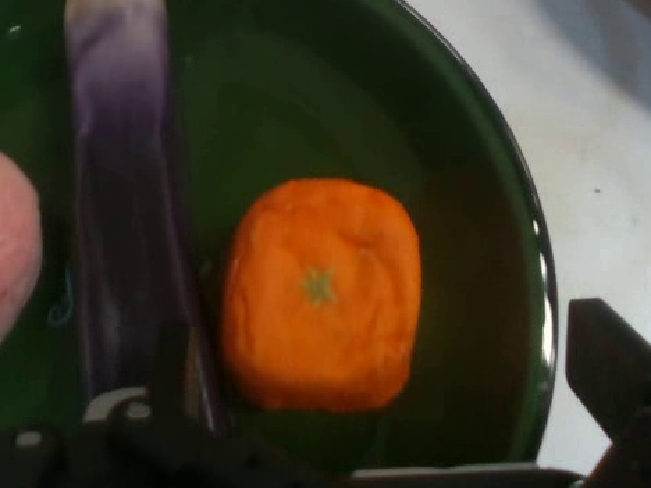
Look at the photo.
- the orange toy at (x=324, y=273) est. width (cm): 5
